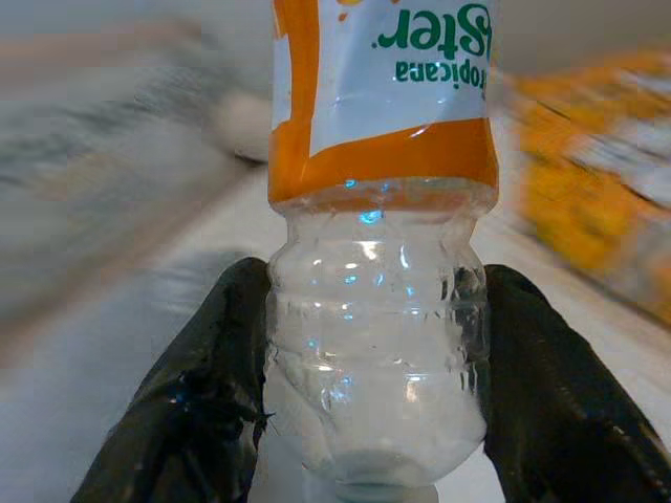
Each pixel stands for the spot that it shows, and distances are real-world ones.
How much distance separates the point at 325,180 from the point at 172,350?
3.7cm

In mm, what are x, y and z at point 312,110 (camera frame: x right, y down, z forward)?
(-3, -24, 75)

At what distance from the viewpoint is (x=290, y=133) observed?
0.256ft

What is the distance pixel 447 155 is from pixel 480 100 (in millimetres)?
13

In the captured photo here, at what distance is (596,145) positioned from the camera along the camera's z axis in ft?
2.14

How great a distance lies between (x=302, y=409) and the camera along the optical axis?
83 mm

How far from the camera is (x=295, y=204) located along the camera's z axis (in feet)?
0.26

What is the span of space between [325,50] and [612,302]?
41.5 centimetres

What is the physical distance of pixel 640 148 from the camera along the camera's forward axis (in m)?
0.59

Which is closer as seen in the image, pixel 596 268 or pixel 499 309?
pixel 499 309

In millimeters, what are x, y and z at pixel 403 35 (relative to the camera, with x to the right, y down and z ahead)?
(12, -35, 71)

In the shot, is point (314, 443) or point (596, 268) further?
point (596, 268)

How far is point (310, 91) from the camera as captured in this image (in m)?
0.07

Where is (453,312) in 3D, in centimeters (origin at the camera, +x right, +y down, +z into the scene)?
(2.2, 1.1, 7.9)

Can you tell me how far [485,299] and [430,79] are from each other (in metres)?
0.04

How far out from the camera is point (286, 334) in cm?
8.5

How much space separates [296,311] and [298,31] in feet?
0.17

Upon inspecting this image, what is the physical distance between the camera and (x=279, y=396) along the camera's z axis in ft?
0.28

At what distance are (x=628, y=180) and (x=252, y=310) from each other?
594mm

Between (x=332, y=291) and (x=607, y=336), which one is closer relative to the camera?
(x=332, y=291)

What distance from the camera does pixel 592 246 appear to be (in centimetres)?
39.8
